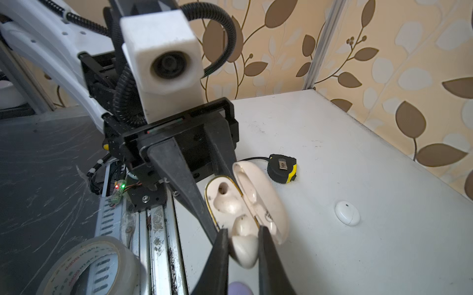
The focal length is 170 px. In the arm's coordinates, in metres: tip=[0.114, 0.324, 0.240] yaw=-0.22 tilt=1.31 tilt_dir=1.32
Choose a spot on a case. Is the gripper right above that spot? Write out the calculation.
Case: pixel (224, 202)
Where the gripper would land: below the image
Offset right in the image ≈ -0.010 m
Offset up in the image ≈ 0.022 m
Image right, in the arm's axes = (cos(yaw), sin(yaw)) = (cos(-0.22), sin(-0.22)) = (0.976, -0.218)
Image up, in the arm's axes = (-sin(yaw), cos(yaw)) = (0.218, 0.976)
Move = offset right × image right + offset up × image up = -0.010 × (0.976, -0.218) + 0.022 × (0.218, 0.976) = (-0.005, 0.024) m
New position = tip + move = (0.114, 0.324) + (-0.005, 0.024) = (0.109, 0.348) m
Length of the move = √((-0.005)² + 0.024²) = 0.025 m
Lined up (within 0.02 m)? 0.025 ≥ 0.02, so no
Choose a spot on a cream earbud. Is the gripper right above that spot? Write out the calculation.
Cream earbud: pixel (244, 248)
Where the gripper would land: below the image
Offset right in the image ≈ 0.001 m
Offset up in the image ≈ -0.008 m, ignoring height (the point only appears above the landing spot because of the viewpoint)
Image right, in the arm's axes = (cos(yaw), sin(yaw)) = (cos(-0.22), sin(-0.22)) = (0.976, -0.218)
Image up, in the arm's axes = (-sin(yaw), cos(yaw)) = (0.218, 0.976)
Move = offset right × image right + offset up × image up = 0.001 × (0.976, -0.218) + (-0.008) × (0.218, 0.976) = (-0.001, -0.008) m
New position = tip + move = (0.114, 0.324) + (-0.001, -0.008) = (0.113, 0.316) m
Length of the move = √((-0.001)² + (-0.008)²) = 0.008 m
Lined up (within 0.02 m)? 0.008 < 0.02, so yes
